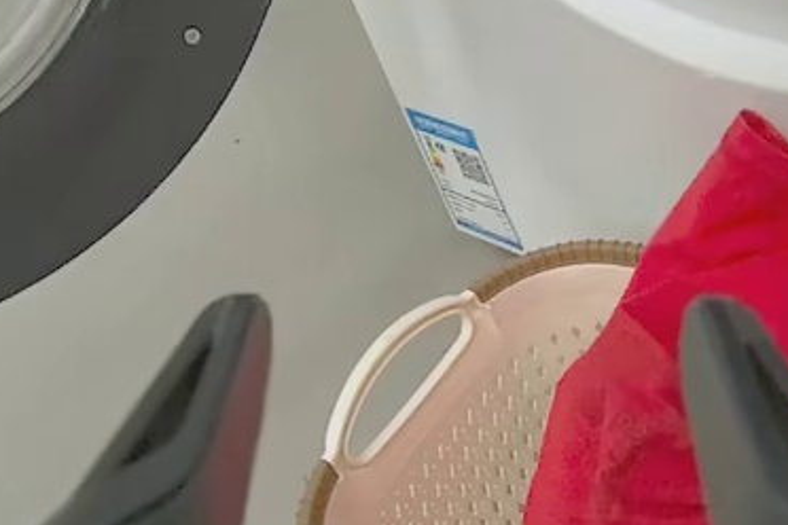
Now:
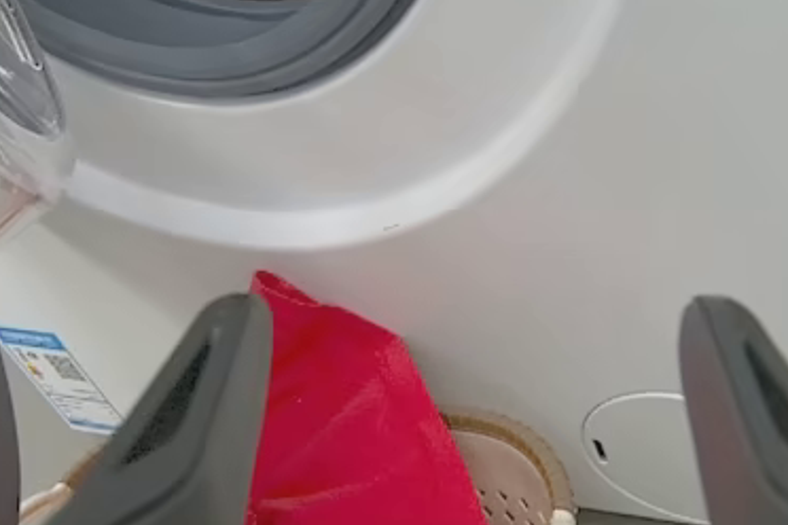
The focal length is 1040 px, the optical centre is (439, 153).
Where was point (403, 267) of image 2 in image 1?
out of view
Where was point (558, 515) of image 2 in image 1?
out of view
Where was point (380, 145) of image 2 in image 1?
out of view
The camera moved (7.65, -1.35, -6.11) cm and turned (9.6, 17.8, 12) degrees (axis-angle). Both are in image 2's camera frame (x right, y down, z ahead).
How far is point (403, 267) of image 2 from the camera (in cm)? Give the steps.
Match in image 1: out of view, so can't triangulate
Depth ≈ 47.5 cm
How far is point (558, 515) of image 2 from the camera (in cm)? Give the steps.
Match in image 1: out of view, so can't triangulate
Depth ≈ 41.9 cm
